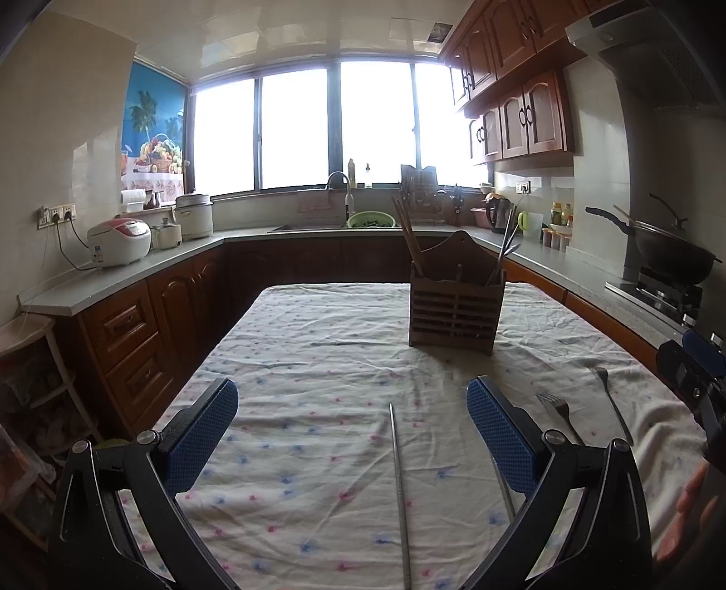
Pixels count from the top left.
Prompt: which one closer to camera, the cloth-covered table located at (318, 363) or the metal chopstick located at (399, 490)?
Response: metal chopstick

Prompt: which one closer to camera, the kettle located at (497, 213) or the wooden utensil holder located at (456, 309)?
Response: wooden utensil holder

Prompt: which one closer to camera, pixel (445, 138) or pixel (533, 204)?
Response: pixel (533, 204)

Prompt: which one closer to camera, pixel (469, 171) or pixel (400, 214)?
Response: pixel (400, 214)

